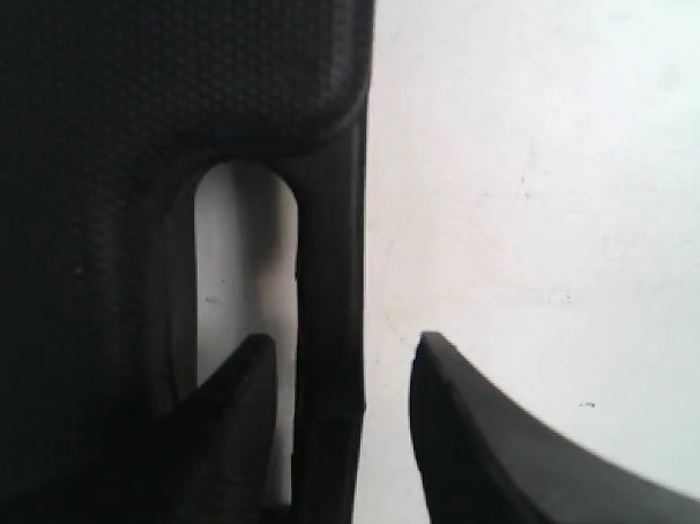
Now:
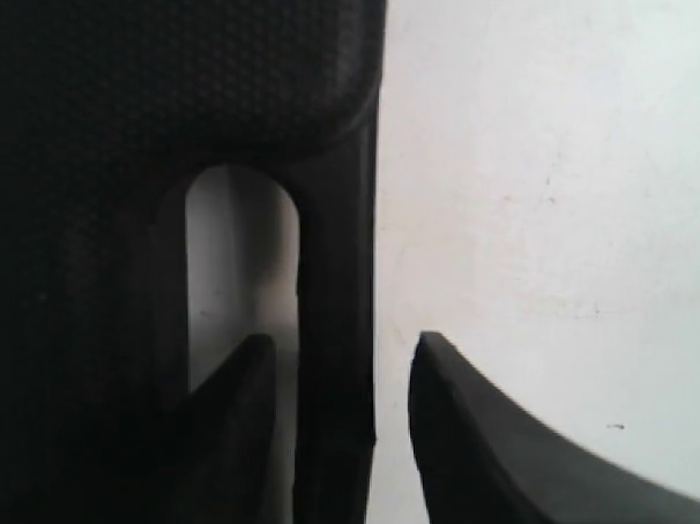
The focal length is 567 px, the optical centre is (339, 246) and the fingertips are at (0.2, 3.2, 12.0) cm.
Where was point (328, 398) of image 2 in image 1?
[324, 368]
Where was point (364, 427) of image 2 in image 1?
[355, 397]
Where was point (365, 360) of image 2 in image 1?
[356, 338]
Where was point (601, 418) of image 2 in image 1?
[573, 397]
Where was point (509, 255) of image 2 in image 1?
[488, 247]
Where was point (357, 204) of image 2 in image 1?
[349, 194]
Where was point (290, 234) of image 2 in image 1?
[289, 225]
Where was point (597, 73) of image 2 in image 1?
[566, 79]
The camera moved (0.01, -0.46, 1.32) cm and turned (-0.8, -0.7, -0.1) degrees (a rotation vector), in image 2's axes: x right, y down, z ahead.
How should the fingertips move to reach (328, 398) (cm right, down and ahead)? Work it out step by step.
Match in image 1: (324, 368)
Lens distortion: small
Without the rotation = (324, 368) rotated by (0.8, 0.7, 0.1) degrees = (331, 360)
Shift in y = 360 - 398 = -38 px
Pixels from centre = 360 - 246 = 114 px
Depth = (focal length × move down - pixels from centre × move ahead) / shift = (567 × (-0.46) - 114 × 1.32) / (-38) = (-260.82 - 150.48) / (-38) = -411.3 / (-38) = 10.8 cm
Right of the camera = (x - centre x) × depth / focal length = (328 - 339) × 10.8 / 567 = -0.2 cm
Down from the camera = (y - centre y) × depth / focal length = (398 - 246) × 10.8 / 567 = 2.9 cm
Offset = (right, down, depth) - fingertips = (-0.2, 2.9, 10.8) - (0.2, 3.2, 12.0) = (-0.4, -0.3, -1.2) cm
Would closing now pinch that exact spot? yes
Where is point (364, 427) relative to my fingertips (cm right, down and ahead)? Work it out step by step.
Match in image 1: (355, 397)
Lens distortion: small
Without the rotation = (355, 397) rotated by (0.8, 0.7, 0.1) degrees = (362, 389)
Shift in y = 389 - 427 = -38 px
Pixels from centre = 389 - 246 = 143 px
Depth = (focal length × move down - pixels from centre × move ahead) / shift = (567 × (-0.46) - 143 × 1.32) / (-38) = (-260.82 - 188.76) / (-38) = -449.58 / (-38) = 11.8 cm
Right of the camera = (x - centre x) × depth / focal length = (364 - 339) × 11.8 / 567 = 0.5 cm
Down from the camera = (y - centre y) × depth / focal length = (427 - 246) × 11.8 / 567 = 3.8 cm
Offset = (right, down, depth) - fingertips = (0.5, 3.8, 11.8) - (0.2, 3.2, 12.0) = (0.3, 0.6, -0.2) cm
Would closing now pinch that exact spot? yes
